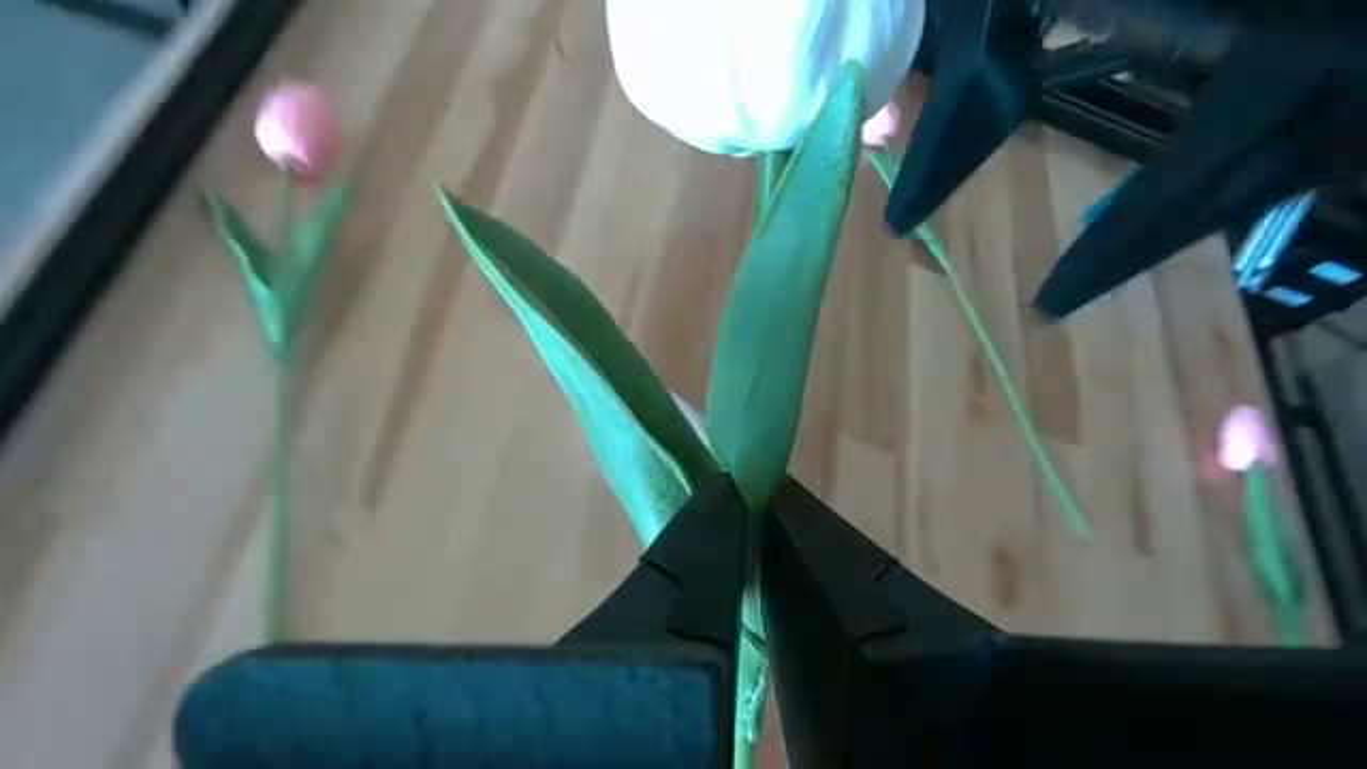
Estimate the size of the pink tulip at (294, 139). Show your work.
Actual size: about 4.5 cm
Edges: (279, 166), (322, 92)
Size in the image = sqrt((322 - 279)^2 + (166 - 92)^2) = 86 px
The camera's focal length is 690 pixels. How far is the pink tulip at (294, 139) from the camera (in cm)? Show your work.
Depth = focal length * actual size / size in the image = 690 * 4.5 / 86 = 36.1 cm
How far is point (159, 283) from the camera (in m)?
0.315
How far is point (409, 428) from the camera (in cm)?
32.4
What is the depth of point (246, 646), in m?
0.270
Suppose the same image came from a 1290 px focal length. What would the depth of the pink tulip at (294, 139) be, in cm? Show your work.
Depth = focal length * actual size / size in the image = 1290 * 4.5 / 86 = 67.5 cm
